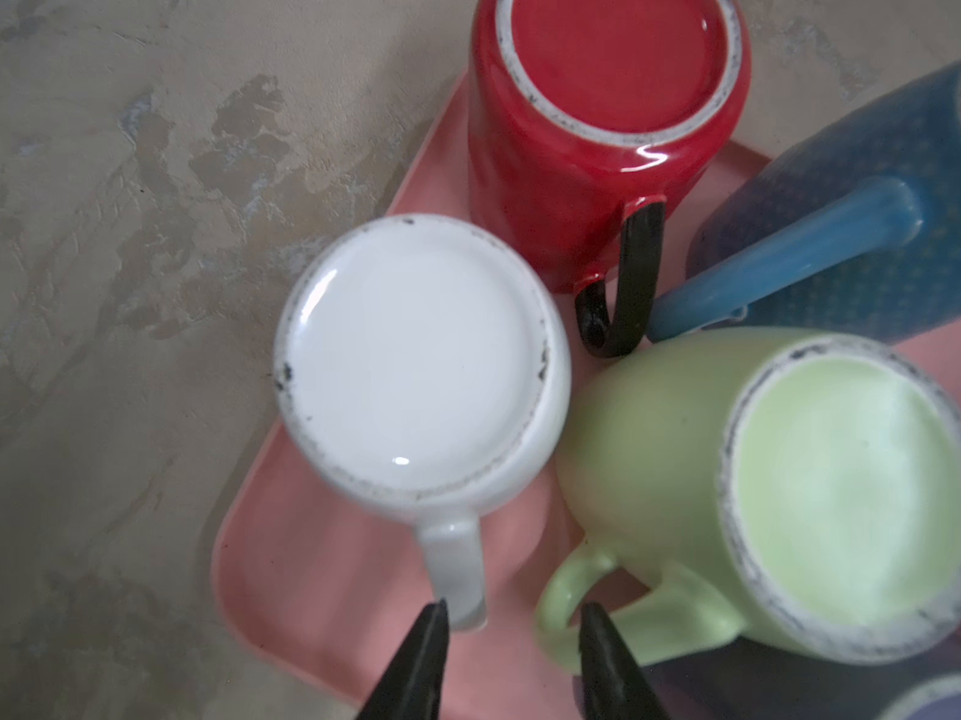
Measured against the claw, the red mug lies right.
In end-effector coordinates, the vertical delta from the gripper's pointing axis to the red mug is 10cm up.
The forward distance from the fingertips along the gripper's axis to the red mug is 7cm.
